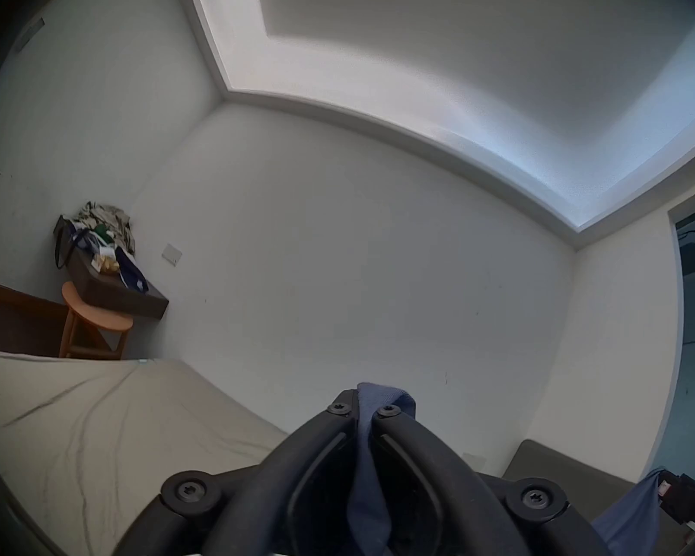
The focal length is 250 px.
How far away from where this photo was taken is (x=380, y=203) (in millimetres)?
1371

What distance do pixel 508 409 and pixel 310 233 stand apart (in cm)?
148.8

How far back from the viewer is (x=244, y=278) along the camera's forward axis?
4.257 ft

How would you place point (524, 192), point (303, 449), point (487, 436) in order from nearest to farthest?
point (303, 449) → point (487, 436) → point (524, 192)

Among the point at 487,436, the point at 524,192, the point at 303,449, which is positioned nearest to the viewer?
the point at 303,449

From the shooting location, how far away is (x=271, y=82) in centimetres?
160.9

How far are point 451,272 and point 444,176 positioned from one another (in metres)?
0.651

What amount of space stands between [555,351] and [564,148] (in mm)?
1284

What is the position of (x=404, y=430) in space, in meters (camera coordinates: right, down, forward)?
(0.019, 0.052, 0.072)

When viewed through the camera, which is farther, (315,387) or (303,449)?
(315,387)

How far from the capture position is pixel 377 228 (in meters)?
1.330

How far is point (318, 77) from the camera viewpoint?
4.750ft

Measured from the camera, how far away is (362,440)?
0.287ft

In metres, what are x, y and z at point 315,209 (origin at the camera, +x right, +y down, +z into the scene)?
(-0.189, -0.396, 1.381)

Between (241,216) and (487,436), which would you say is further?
(241,216)

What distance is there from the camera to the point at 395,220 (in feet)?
4.390

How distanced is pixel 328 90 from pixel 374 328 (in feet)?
5.737

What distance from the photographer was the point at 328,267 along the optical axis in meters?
1.286

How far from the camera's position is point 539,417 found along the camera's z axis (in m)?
1.000

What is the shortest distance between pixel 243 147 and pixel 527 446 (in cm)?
267.0

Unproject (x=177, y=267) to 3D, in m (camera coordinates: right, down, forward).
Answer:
(-1.086, -0.071, 1.345)

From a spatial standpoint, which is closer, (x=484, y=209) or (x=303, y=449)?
(x=303, y=449)

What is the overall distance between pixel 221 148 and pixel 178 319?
1269mm
